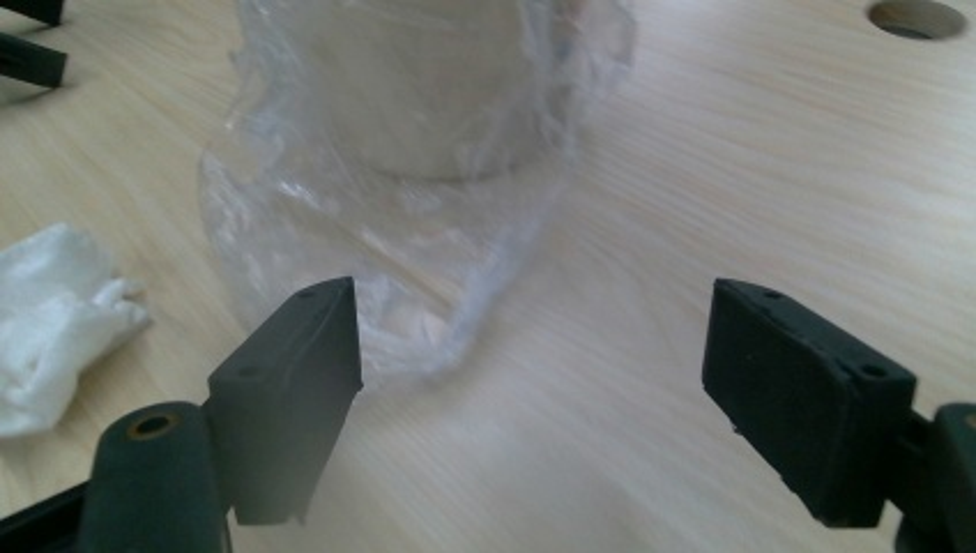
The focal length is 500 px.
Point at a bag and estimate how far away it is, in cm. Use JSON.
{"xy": [403, 231], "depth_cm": 21.8}
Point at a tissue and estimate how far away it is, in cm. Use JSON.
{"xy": [54, 312], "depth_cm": 17.4}
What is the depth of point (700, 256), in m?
0.202
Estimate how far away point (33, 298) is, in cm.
17.6
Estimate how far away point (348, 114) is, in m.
0.205
